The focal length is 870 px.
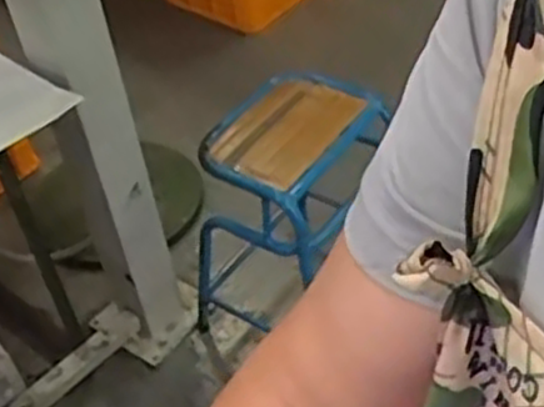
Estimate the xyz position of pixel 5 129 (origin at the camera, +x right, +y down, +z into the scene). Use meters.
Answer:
(-0.353, -0.099, 1.176)

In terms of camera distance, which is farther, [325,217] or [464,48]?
[325,217]

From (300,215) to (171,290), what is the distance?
1.452 ft

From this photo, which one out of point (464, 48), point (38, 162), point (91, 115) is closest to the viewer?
point (464, 48)

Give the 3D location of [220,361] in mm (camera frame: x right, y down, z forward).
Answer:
(-100, 311, 1703)

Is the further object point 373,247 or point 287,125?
point 287,125

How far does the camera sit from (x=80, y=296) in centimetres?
180.0

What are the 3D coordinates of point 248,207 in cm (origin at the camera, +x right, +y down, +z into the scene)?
(-4.9, 0.9, 179.2)

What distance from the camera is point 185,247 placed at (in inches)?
73.66

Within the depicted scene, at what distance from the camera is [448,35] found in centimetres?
31.5

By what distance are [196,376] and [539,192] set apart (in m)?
1.46

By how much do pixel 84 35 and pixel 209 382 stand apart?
2.395 ft

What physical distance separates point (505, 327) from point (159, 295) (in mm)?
1459

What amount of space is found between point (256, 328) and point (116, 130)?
0.55 m

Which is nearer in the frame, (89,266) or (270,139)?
(270,139)

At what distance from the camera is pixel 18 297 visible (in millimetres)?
1821

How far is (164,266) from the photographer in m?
1.67

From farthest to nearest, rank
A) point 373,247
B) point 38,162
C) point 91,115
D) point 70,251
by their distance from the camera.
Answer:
1. point 38,162
2. point 70,251
3. point 91,115
4. point 373,247

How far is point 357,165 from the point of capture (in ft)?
4.84

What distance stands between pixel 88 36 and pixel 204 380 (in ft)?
2.36

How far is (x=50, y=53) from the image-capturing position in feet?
4.03

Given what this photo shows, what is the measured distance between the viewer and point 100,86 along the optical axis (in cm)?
133.5

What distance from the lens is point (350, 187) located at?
1.46 metres
